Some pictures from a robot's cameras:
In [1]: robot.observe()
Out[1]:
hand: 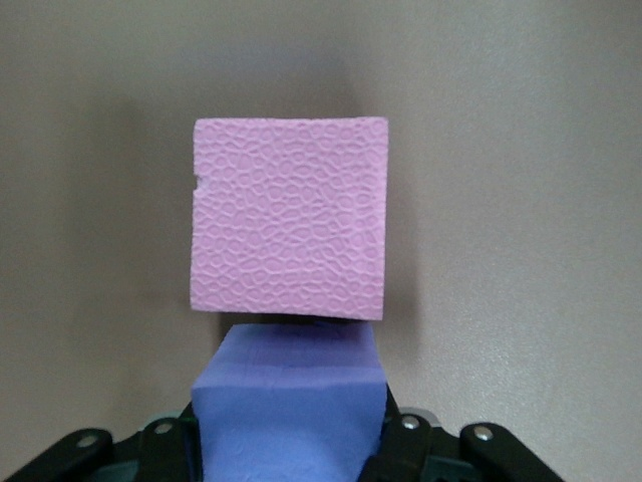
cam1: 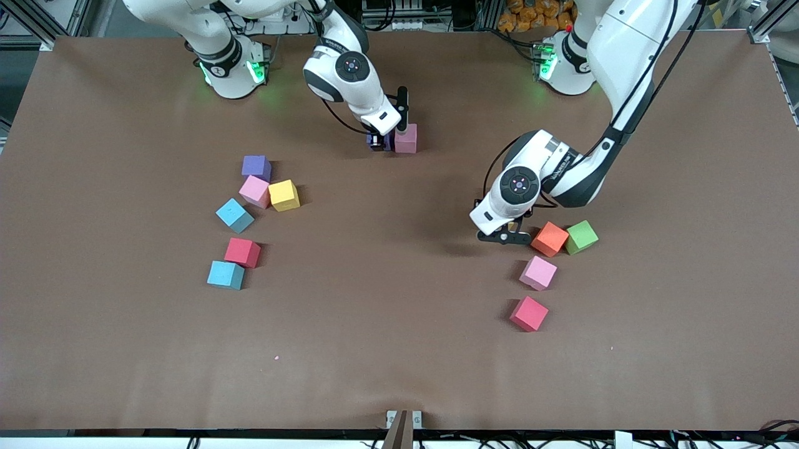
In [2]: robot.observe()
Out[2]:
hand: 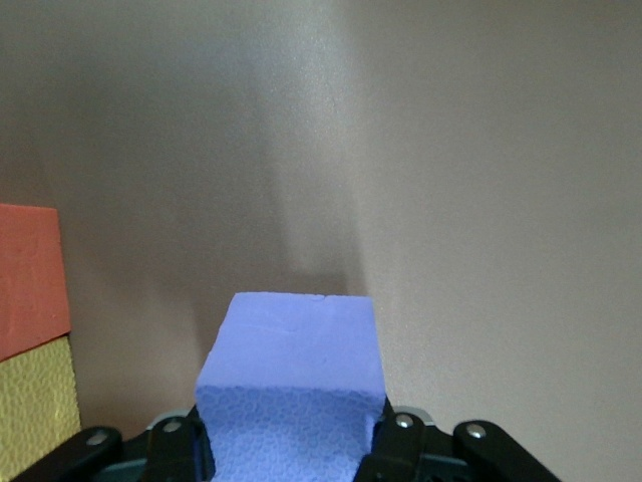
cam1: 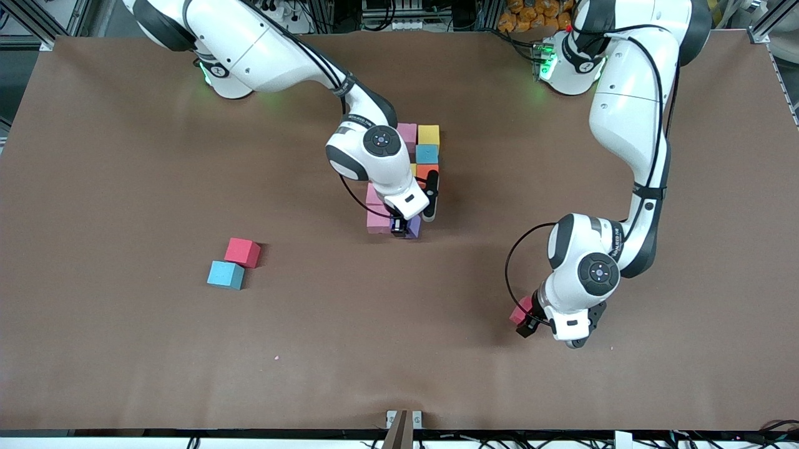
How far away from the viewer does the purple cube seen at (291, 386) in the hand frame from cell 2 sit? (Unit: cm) The camera is 11.1 cm from the purple cube seen at (291, 386) in the hand frame from cell 2.
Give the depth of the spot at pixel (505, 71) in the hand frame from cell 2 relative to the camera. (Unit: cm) 20.4 cm or so.
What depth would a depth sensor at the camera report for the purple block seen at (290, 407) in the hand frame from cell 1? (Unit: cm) About 11.8 cm from the camera.
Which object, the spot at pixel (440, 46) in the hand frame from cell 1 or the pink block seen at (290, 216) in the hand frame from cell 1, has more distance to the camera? My answer is the spot at pixel (440, 46) in the hand frame from cell 1.
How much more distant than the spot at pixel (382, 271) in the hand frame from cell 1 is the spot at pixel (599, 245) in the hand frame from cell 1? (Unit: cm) Roughly 5.0 cm farther from the camera.
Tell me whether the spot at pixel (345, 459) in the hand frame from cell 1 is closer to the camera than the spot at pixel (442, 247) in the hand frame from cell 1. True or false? true
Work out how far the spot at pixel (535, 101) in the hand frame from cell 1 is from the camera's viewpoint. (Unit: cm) The spot at pixel (535, 101) in the hand frame from cell 1 sits about 16.6 cm away.
